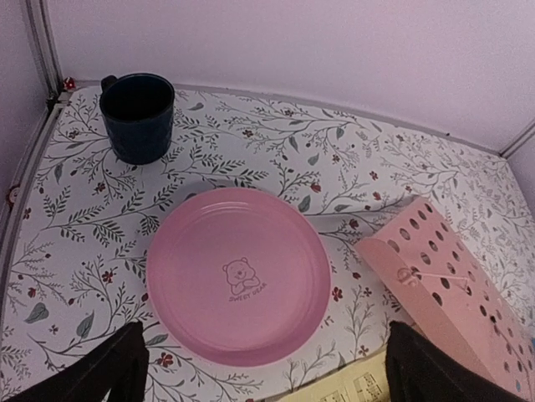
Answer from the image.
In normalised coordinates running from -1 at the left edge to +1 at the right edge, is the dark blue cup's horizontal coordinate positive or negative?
negative

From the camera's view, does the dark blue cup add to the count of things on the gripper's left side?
yes

